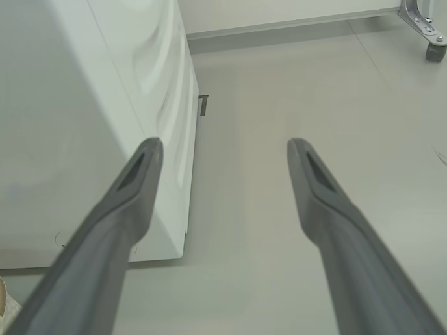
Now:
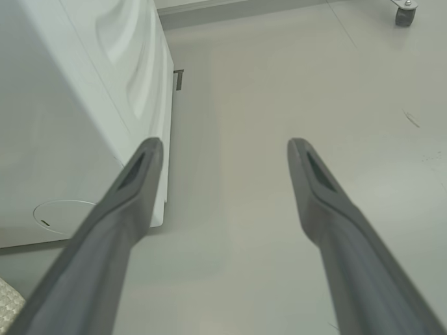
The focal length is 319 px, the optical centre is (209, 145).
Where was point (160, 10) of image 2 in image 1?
[189, 35]
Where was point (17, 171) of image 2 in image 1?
[44, 196]
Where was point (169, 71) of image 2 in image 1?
[195, 96]
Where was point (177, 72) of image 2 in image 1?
[202, 97]
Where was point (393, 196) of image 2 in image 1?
[424, 241]
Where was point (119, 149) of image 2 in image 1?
hidden
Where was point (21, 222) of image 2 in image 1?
[42, 244]
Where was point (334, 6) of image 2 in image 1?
[362, 38]
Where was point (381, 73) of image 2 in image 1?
[411, 109]
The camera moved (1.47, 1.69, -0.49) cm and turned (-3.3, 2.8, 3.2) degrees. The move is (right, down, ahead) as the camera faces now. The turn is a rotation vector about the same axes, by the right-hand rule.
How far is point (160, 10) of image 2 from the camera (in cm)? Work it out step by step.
In image 1: (189, 35)
Lens distortion: small
Corrected for the turn = (189, 35) rotated by (3.3, -2.8, -3.2) degrees = (166, 15)
Disparity in x = 166 - 160 = 6 px, too small to triangulate
Depth by eye ≈ 81.8 cm
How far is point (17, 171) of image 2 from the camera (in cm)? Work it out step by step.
In image 1: (44, 196)
Lens distortion: small
Corrected for the turn = (44, 196) rotated by (3.3, -2.8, -3.2) degrees = (28, 188)
Disparity in y = 188 - 171 = 17 px
Pixels from centre = 188 - 145 = 43 px
Depth = (focal length × move down - pixels from centre × move ahead) / disparity = (319 × 1.69 - 43 × (-0.49)) / 17 = (539.11 - (-21.07)) / 17 = 560.18 / 17 = 33.0 cm
